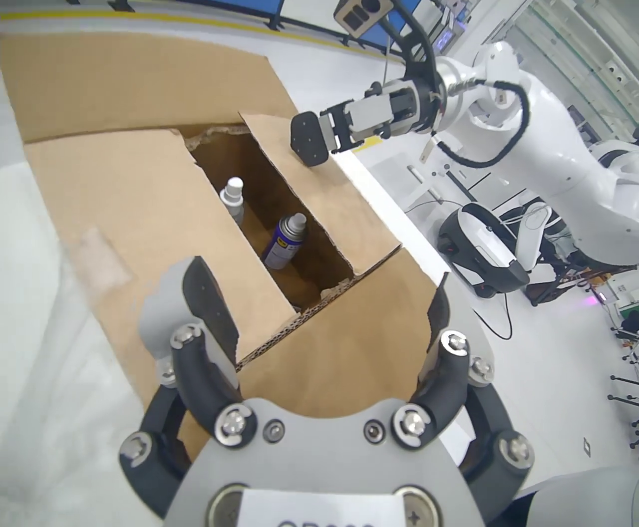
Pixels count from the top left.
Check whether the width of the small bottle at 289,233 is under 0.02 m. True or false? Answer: false
